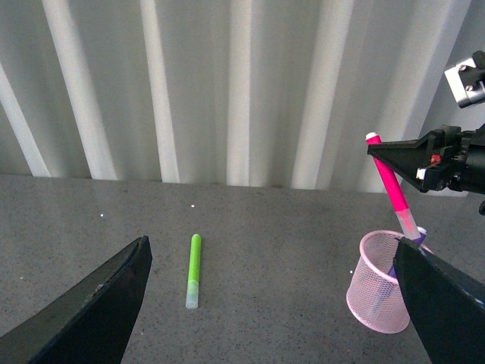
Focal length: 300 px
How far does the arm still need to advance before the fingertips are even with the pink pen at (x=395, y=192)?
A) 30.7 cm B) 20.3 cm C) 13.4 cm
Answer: B)
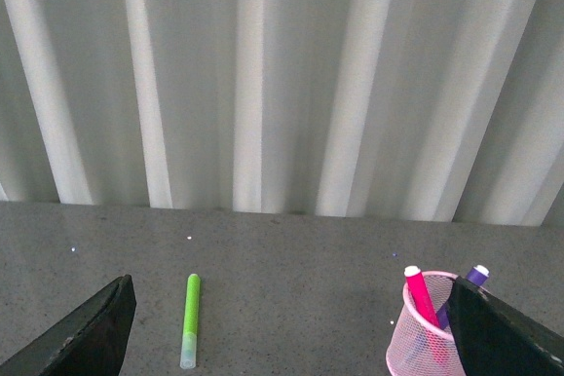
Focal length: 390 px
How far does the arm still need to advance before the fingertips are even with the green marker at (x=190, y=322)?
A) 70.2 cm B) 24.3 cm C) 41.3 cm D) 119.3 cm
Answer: B)
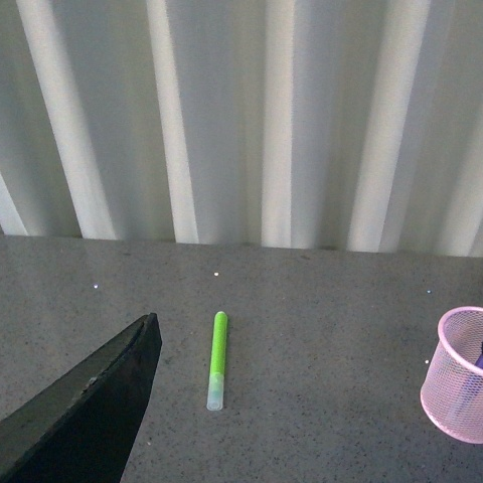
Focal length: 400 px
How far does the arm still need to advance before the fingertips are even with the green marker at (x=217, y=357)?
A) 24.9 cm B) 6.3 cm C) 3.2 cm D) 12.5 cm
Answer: A)
